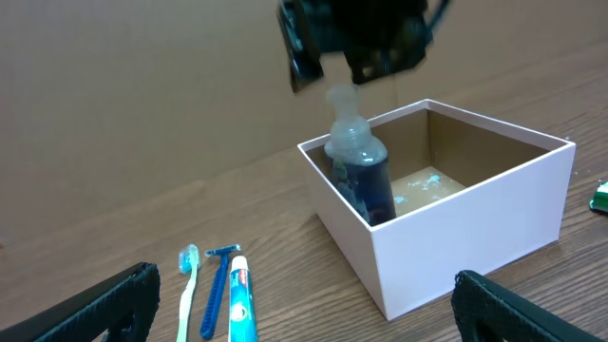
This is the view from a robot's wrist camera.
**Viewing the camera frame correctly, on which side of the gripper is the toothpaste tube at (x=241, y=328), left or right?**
left

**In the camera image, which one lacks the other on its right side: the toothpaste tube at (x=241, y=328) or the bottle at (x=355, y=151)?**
the bottle

